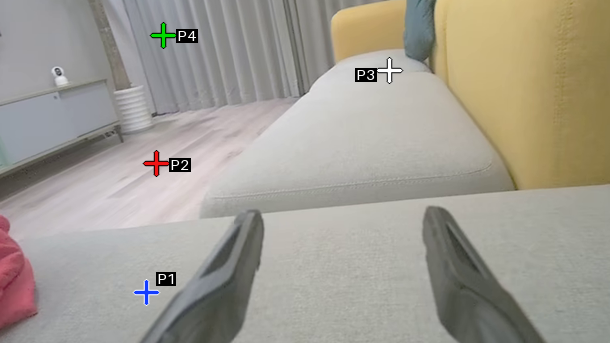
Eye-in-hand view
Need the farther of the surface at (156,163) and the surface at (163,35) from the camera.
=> The surface at (163,35).
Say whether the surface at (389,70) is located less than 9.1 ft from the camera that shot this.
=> Yes.
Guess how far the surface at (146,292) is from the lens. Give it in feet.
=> 1.2 ft.
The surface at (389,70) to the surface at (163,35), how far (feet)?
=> 10.0 ft.
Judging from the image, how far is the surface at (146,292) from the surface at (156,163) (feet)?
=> 7.1 ft.
